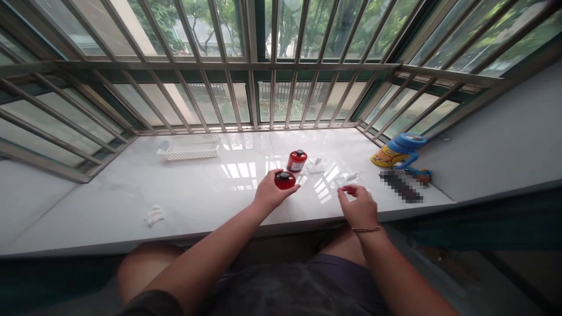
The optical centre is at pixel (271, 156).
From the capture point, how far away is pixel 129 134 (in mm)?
793

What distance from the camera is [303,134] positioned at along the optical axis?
92.4cm

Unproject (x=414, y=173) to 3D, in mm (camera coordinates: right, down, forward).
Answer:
(650, 103, 617)

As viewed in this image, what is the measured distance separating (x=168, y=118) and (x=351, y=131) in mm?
2888

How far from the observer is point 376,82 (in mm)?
758

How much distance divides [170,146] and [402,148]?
1050 mm

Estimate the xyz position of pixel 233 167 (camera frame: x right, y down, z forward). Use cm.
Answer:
(-37.3, 14.1, 131.1)

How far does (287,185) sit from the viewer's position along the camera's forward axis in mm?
391

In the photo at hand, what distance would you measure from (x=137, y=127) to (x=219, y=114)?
19.42 inches

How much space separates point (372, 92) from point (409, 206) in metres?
0.798

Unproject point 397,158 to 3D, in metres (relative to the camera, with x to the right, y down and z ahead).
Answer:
(0.549, 0.014, 0.590)

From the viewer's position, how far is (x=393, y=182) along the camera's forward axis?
60.9cm

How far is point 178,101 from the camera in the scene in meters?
1.880

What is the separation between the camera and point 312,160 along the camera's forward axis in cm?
58.5

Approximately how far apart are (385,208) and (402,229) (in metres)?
0.665

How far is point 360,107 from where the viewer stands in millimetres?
874

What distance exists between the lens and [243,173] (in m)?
1.417
